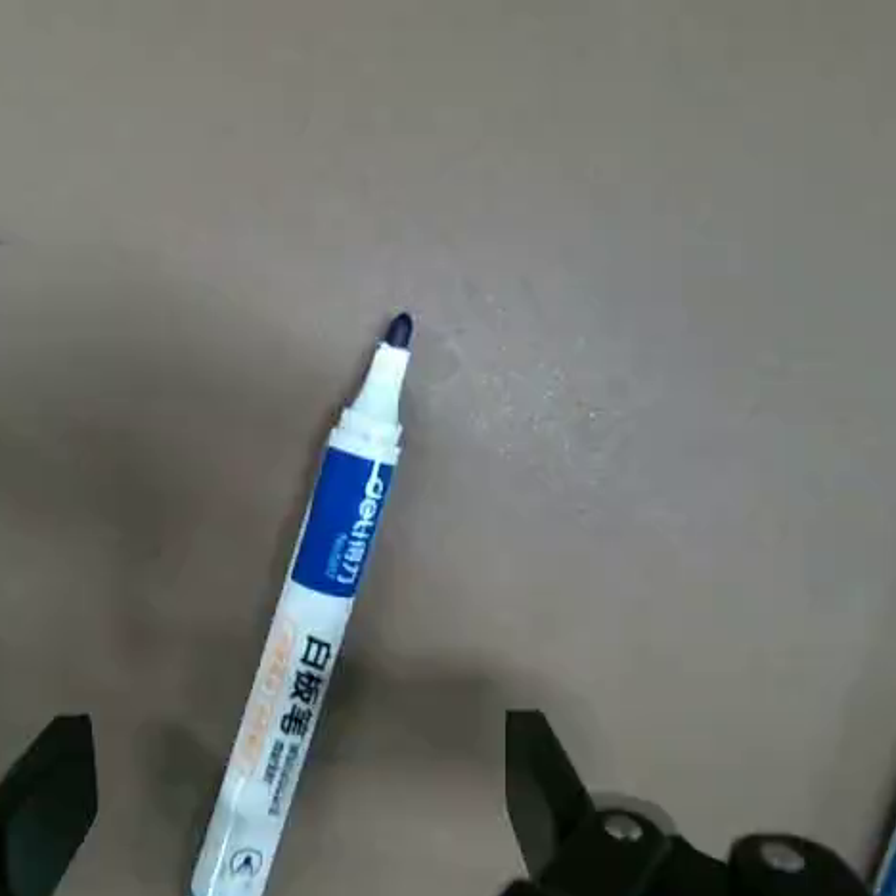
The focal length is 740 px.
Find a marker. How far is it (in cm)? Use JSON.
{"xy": [282, 709], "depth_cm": 15.0}
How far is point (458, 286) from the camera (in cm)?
15.7
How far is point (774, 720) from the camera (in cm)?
16.6
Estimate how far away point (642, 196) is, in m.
0.156
